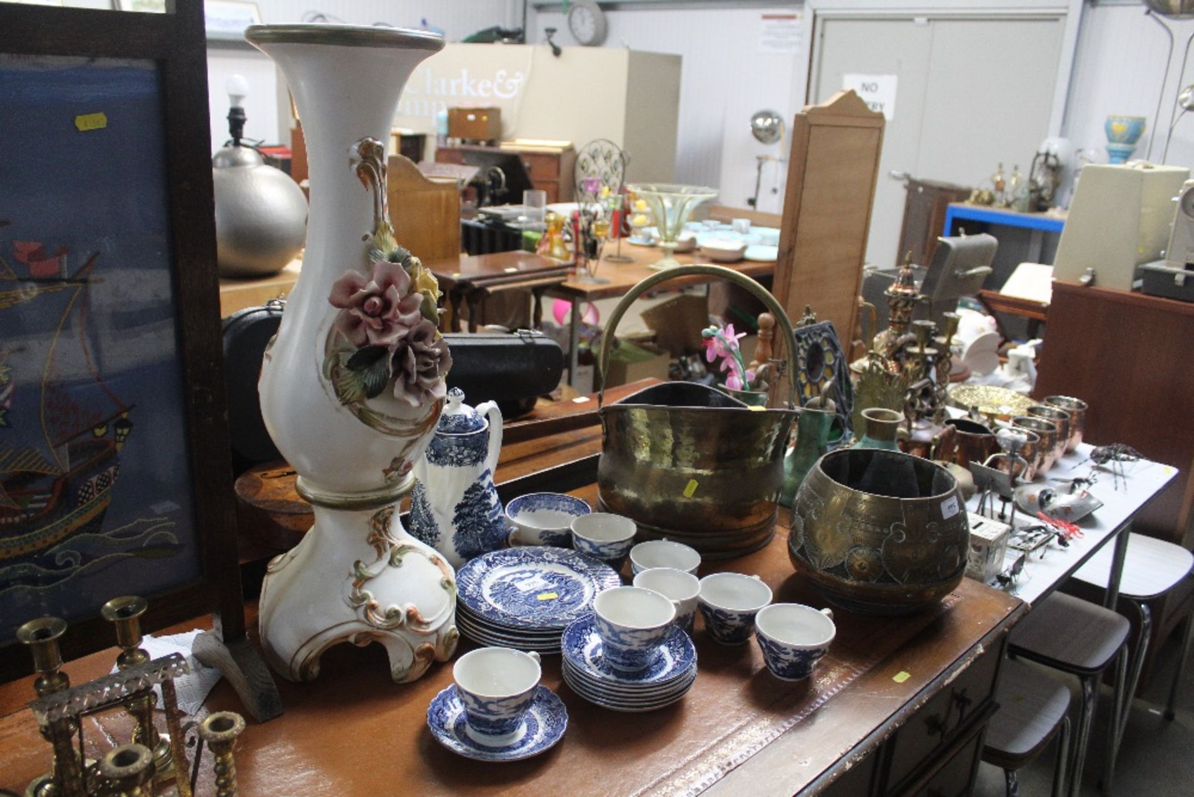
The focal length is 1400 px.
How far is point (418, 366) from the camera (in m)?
1.38
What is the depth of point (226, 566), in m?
1.42
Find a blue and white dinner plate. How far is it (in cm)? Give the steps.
Location: (533, 587)
Opposite edges: (459, 590), (621, 582)
Apparent size = sqrt((621 - 459)**2 + (590 - 582)**2) = 162 px
Physical size ~ 18.4 cm
Distance from the camera = focal length * physical size / apparent size = 1400 * 18.4 / 162 = 159.0 cm
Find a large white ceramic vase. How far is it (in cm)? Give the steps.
Location: (355, 369)
Opposite edges: (345, 25), (398, 680)
Apparent size = sqrt((398 - 345)**2 + (680 - 25)**2) = 657 px
Physical size ~ 64.8 cm
Distance from the camera = focal length * physical size / apparent size = 1400 * 64.8 / 657 = 138.1 cm
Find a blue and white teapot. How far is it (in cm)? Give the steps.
Location: (461, 483)
Opposite edges: (454, 567), (463, 394)
Apparent size = sqrt((463 - 454)**2 + (567 - 394)**2) = 173 px
Physical size ~ 20.0 cm
Distance from the camera = focal length * physical size / apparent size = 1400 * 20.0 / 173 = 161.8 cm
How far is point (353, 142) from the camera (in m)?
1.36
